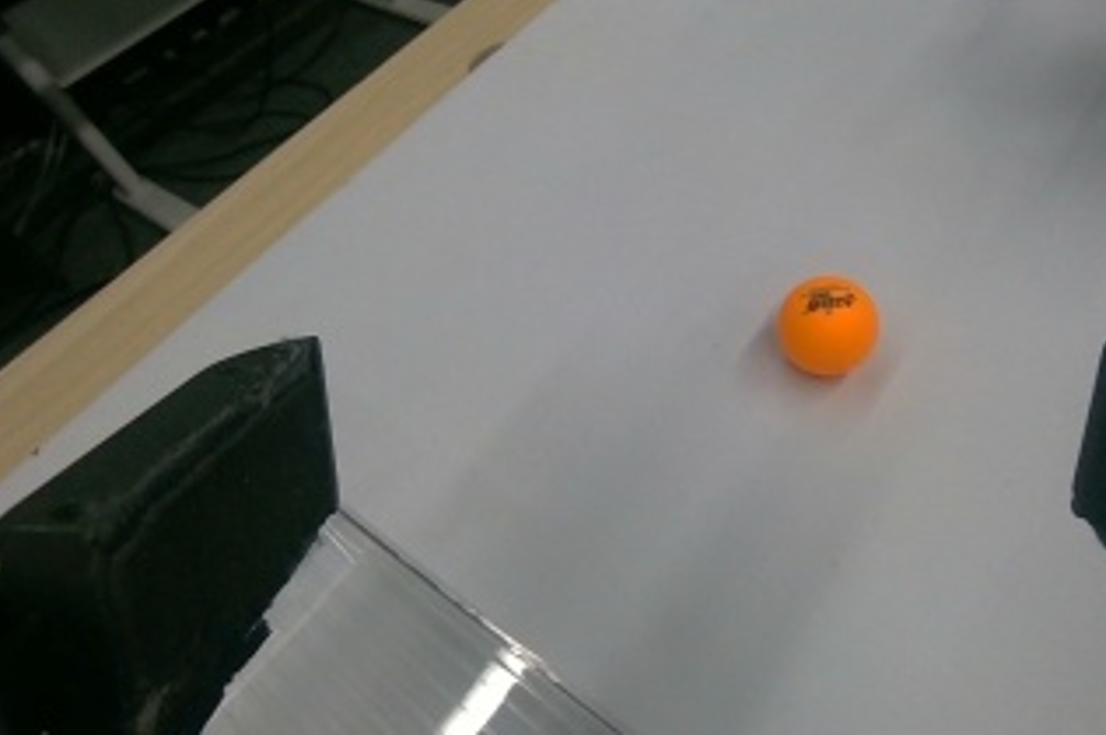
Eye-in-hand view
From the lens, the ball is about 29cm away.
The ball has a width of 4cm.
